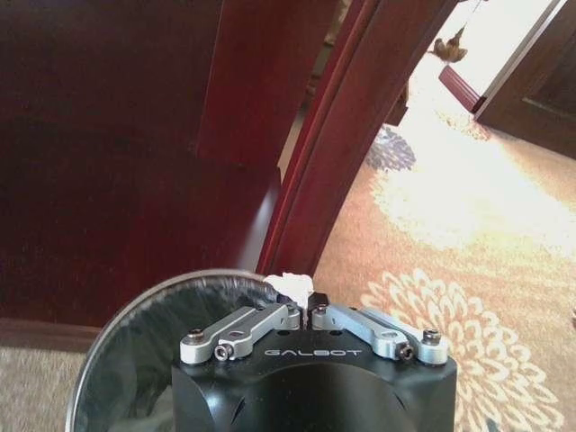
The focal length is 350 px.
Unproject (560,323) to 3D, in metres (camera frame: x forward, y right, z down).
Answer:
(0.840, 0.666, 0.255)

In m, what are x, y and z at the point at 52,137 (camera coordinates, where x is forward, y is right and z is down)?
(0.648, -0.430, -0.151)

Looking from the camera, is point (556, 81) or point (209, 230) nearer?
point (209, 230)

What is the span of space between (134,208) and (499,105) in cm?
171.9

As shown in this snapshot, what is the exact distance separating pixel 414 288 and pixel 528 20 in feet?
4.932

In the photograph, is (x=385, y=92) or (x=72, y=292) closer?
(x=385, y=92)

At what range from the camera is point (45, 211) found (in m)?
0.538

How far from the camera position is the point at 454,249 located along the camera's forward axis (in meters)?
0.915

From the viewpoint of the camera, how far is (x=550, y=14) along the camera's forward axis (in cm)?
143.3

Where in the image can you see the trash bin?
(136,333)

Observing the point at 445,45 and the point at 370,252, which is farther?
the point at 445,45

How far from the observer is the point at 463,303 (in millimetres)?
782

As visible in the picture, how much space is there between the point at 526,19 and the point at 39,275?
6.603 ft

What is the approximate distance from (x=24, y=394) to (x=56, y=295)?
0.405 ft

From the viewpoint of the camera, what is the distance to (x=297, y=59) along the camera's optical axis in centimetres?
63.1

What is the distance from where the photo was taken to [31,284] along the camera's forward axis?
45.7cm

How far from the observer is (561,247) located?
111.2cm

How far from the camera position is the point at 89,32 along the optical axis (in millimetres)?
581
